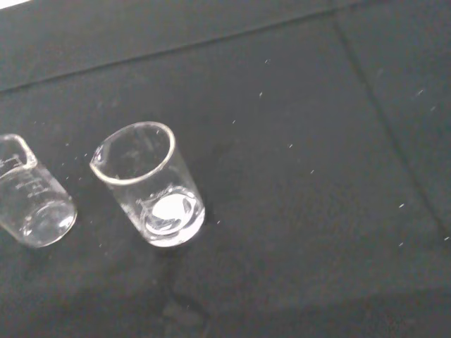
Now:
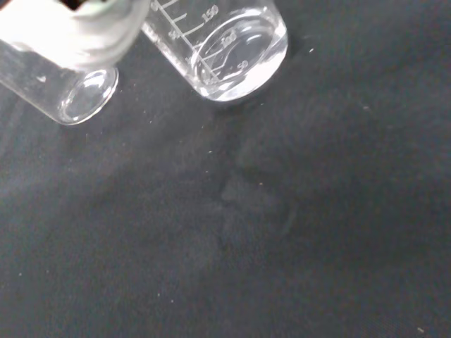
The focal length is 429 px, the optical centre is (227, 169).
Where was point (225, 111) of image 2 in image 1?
[164, 254]
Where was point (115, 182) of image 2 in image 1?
[79, 298]
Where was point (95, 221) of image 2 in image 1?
[63, 327]
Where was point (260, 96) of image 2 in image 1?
[187, 247]
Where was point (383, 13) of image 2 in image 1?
[259, 207]
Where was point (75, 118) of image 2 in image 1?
[39, 242]
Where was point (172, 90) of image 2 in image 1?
[123, 232]
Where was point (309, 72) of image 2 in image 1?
[217, 236]
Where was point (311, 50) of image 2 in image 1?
[218, 222]
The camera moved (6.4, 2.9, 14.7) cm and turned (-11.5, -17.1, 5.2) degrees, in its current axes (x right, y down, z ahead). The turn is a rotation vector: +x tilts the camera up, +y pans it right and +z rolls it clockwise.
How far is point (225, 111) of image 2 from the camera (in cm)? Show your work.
Match in image 1: (164, 254)
Lens distortion: small
Without the rotation = (164, 254) rotated by (11.5, 17.1, -5.2) degrees = (297, 166)
Disparity in x = 297 - 225 = 72 px
Pixels from centre = 297 - 227 = 70 px
Depth = (focal length * move right - pixels from centre * move ahead) / disparity = (429 * 6.4 - 70 * 14.7) / 72 = (2745.6 - 1029) / 72 = 1716.6 / 72 = 23.8 cm
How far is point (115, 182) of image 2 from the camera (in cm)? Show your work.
Match in image 1: (79, 298)
Lens distortion: small
Without the rotation = (79, 298) rotated by (11.5, 17.1, -5.2) degrees = (223, 210)
Disparity in x = 223 - 115 = 108 px
Pixels from centre = 223 - 227 = -4 px
Depth = (focal length * move right - pixels from centre * move ahead) / disparity = (429 * 6.4 - (-4) * 14.7) / 108 = (2745.6 - (-58.8)) / 108 = 2804.4 / 108 = 26.0 cm
